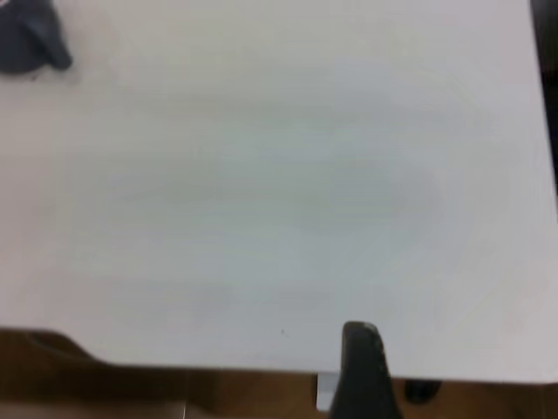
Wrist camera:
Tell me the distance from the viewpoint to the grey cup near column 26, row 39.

49.2 cm.

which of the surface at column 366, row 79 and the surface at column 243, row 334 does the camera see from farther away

The surface at column 366, row 79.

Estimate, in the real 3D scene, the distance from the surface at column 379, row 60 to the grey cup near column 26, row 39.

34.2 cm.

